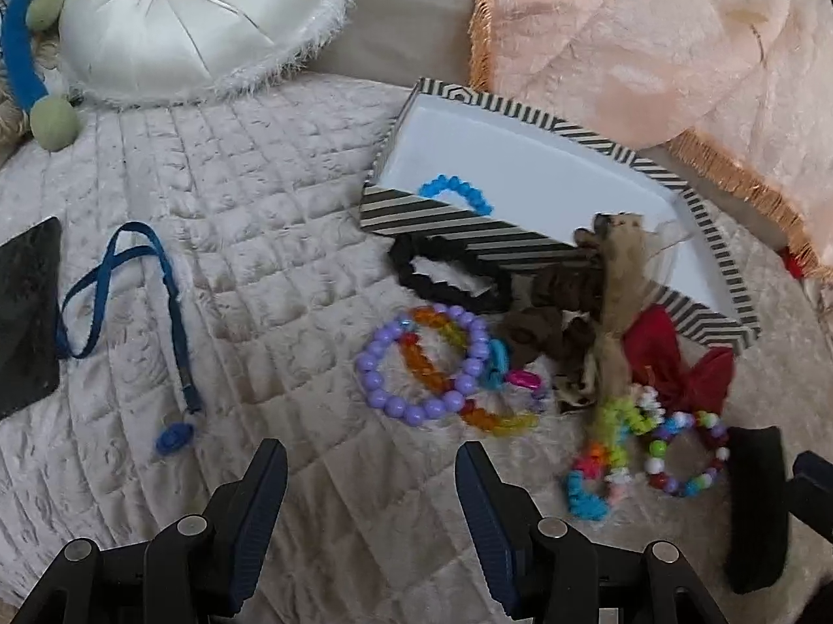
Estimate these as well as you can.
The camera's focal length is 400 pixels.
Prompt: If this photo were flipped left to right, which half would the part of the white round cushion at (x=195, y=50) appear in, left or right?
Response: right

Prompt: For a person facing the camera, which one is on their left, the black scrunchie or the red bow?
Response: the red bow

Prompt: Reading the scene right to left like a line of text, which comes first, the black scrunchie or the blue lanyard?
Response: the black scrunchie

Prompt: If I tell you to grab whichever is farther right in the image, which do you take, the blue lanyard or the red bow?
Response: the red bow

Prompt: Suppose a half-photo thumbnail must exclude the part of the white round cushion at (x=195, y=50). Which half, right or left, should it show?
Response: right

